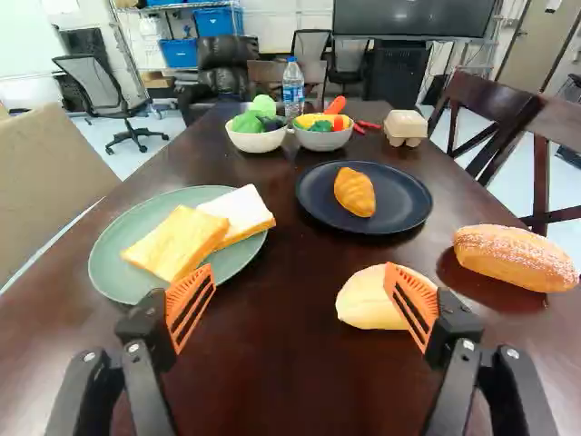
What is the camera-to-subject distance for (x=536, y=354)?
21.3 centimetres

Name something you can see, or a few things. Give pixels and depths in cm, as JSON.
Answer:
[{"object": "dark blue plate", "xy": [417, 210], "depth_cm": 38.6}, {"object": "pale roll", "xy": [363, 302], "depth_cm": 21.2}, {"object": "egg carton", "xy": [405, 127], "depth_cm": 57.9}, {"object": "table", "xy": [282, 363], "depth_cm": 21.3}, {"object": "green plate", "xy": [110, 262], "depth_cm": 30.2}, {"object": "golden croissant", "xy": [353, 193], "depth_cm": 38.0}]

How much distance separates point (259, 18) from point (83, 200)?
12.151ft

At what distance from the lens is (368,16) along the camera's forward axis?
241.5 cm

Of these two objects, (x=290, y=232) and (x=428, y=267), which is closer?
(x=428, y=267)

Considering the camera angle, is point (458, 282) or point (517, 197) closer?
point (458, 282)

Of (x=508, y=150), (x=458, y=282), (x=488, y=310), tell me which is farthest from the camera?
(x=508, y=150)

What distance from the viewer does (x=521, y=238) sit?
26.2 cm

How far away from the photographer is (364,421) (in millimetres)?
180

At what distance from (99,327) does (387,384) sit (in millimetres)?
315

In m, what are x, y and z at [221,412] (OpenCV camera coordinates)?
(-0.068, 0.162, 0.185)

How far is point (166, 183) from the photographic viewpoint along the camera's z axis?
0.484m

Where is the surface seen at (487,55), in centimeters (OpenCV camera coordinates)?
(283.0, -258.8, 313.1)

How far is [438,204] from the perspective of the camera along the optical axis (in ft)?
1.351

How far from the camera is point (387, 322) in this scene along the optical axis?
209mm

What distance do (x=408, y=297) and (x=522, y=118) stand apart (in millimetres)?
674

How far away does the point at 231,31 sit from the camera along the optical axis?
240.4 centimetres

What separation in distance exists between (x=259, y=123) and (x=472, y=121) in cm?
381.4
